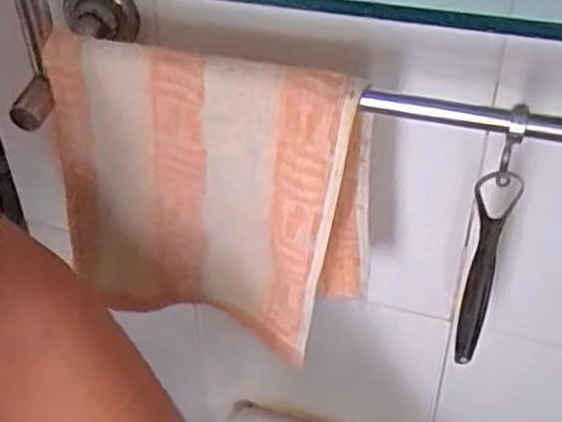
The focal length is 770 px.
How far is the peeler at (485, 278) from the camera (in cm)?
41.1
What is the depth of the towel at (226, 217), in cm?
44.9
